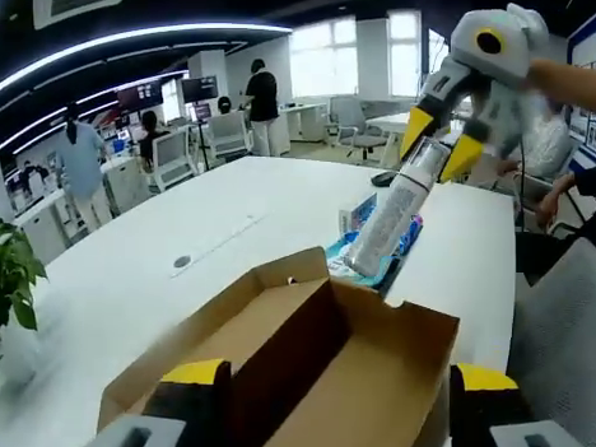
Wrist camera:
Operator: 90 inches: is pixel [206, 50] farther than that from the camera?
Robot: Yes
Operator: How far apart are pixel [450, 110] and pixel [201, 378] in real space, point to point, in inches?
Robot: 10.3 inches
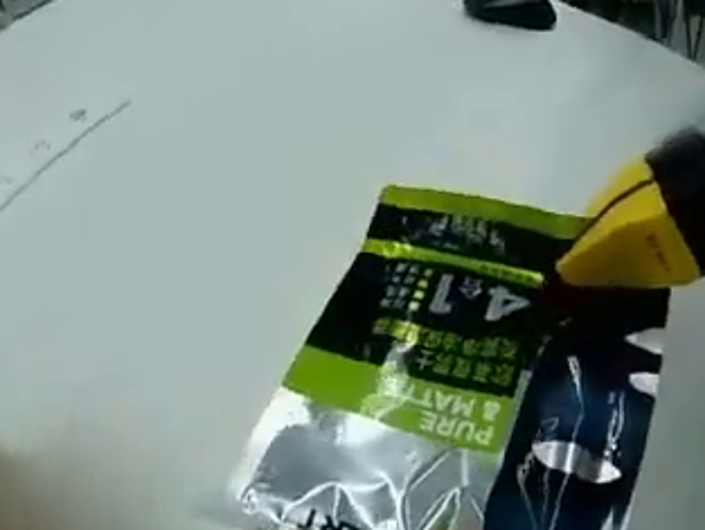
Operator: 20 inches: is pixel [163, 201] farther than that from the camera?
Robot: No
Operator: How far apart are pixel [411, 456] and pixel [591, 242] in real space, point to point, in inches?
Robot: 3.3 inches
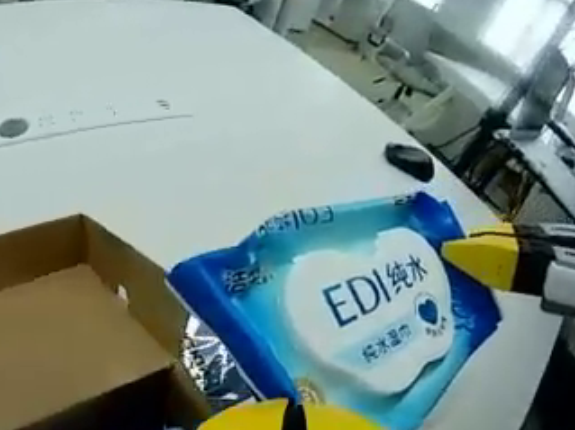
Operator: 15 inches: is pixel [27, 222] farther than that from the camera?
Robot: No
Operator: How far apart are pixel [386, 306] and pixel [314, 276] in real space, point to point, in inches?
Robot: 1.5 inches
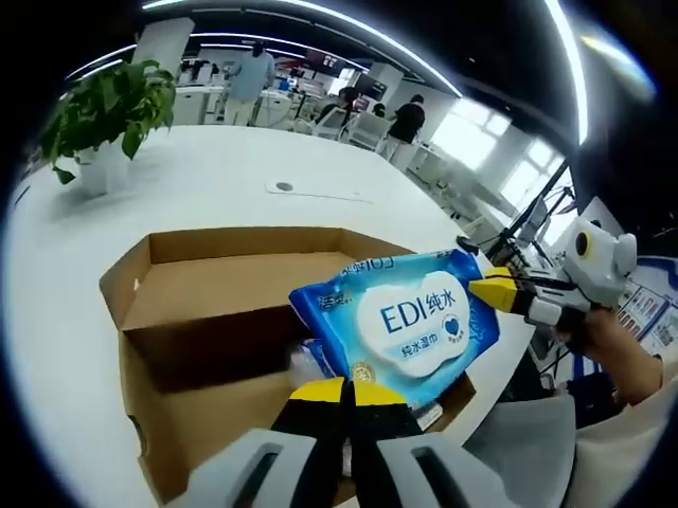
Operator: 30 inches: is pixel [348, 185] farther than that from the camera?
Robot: No
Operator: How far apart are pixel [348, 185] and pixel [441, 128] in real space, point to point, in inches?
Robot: 199.2 inches
